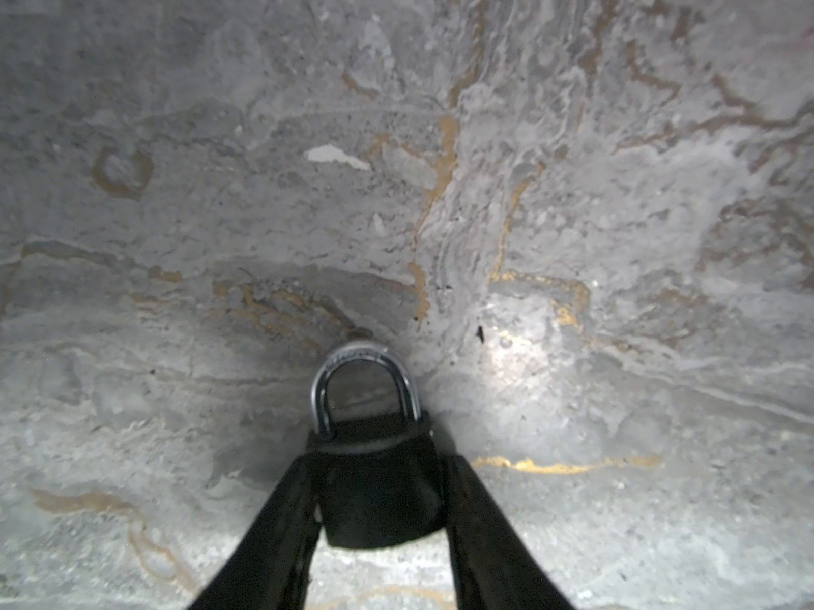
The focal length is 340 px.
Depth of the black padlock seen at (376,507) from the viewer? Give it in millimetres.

Approximately 82 millimeters.

